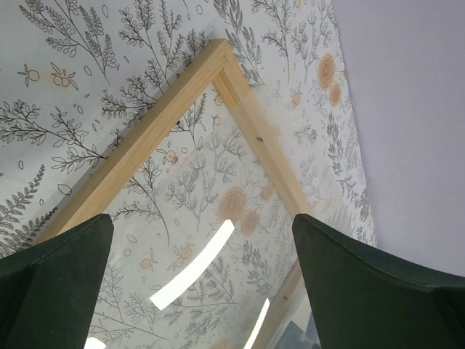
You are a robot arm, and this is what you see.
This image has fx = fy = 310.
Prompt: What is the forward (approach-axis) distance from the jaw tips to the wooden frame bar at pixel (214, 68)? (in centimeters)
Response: Around 13.3 centimeters forward.

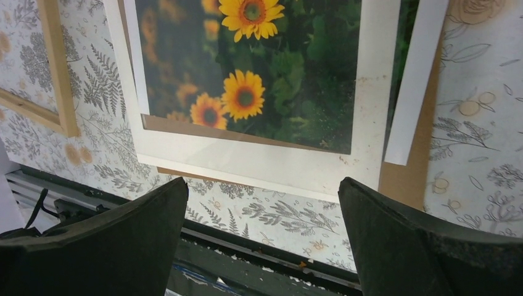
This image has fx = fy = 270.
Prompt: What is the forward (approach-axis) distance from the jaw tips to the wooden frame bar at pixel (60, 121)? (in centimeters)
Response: Around 20.7 centimeters forward.

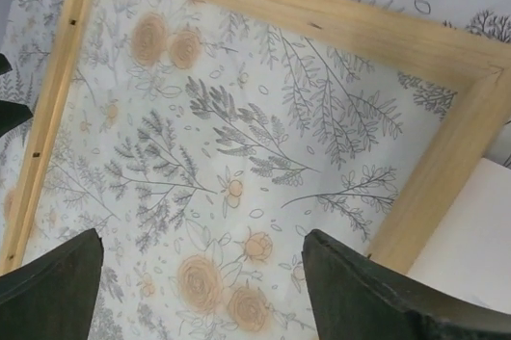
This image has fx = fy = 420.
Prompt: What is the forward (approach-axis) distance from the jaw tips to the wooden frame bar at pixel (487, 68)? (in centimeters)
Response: Around 6.1 centimeters forward.

